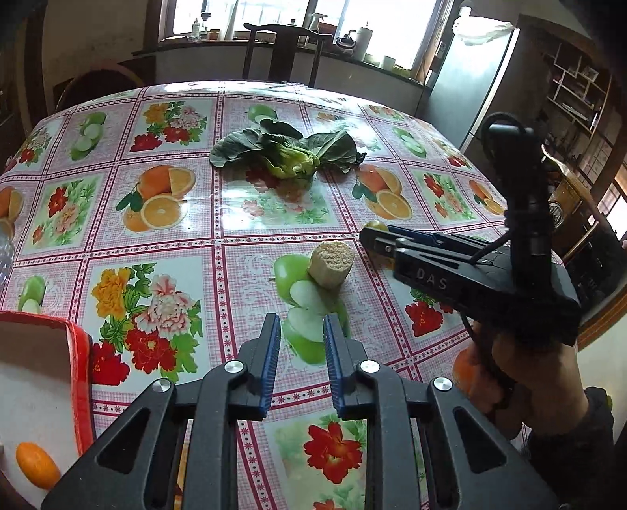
closer to camera: the leafy green vegetable at (289, 154) or the spot at (110, 344)?
A: the leafy green vegetable at (289, 154) B: the spot at (110, 344)
-> B: the spot at (110, 344)
Is the spot at (171, 345) nearer the camera than the spot at (291, 181), or is it the reverse?
A: the spot at (171, 345) B: the spot at (291, 181)
-> A: the spot at (171, 345)
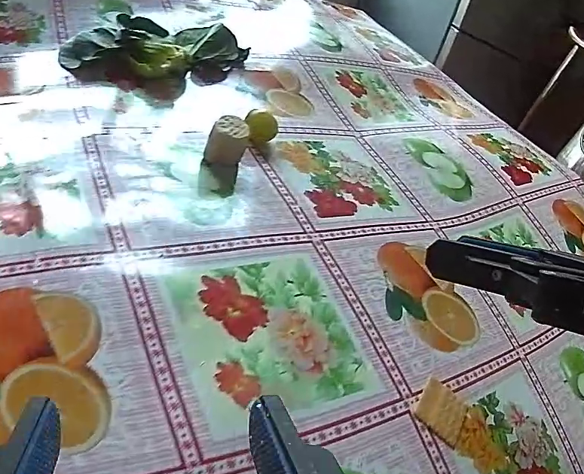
closer to camera: the cracker at (441, 407) or the green round fruit at (261, 125)?
A: the cracker B: the green round fruit
-> A: the cracker
Is the flowered tablecloth at (252, 245) nearer the camera than the spot at (273, 9), or is it the reverse?
A: the spot at (273, 9) B: the flowered tablecloth at (252, 245)
-> B: the flowered tablecloth at (252, 245)
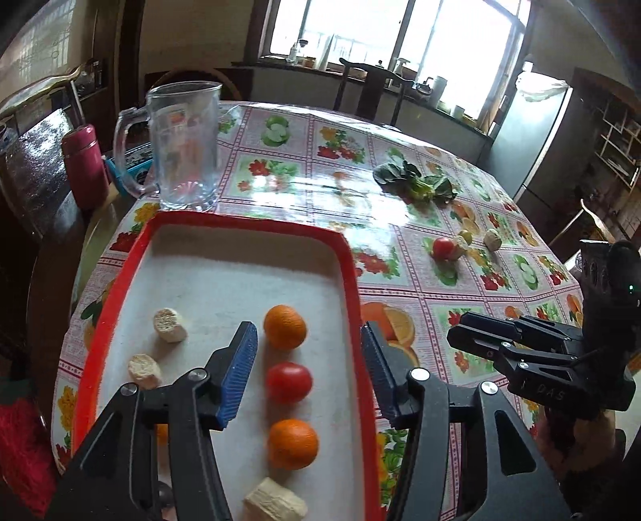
closer to camera: the spot at (216, 447) or the leafy greens at (417, 182)?
A: the leafy greens at (417, 182) B: the spot at (216, 447)
-> B: the spot at (216, 447)
Is the spot at (242, 63) nearer the camera than the red tray at (320, 274), or is it the reverse?
A: the red tray at (320, 274) B: the spot at (242, 63)
-> A: the red tray at (320, 274)
